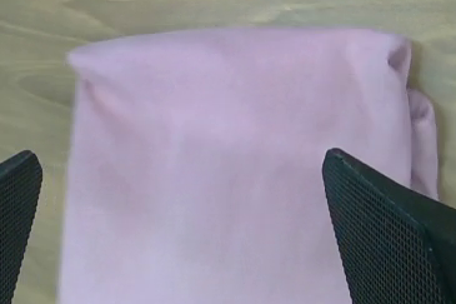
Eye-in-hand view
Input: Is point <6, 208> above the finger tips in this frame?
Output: no
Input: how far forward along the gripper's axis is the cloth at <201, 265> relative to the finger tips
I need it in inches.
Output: 1.5 inches
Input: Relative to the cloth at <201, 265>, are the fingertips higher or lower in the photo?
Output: higher
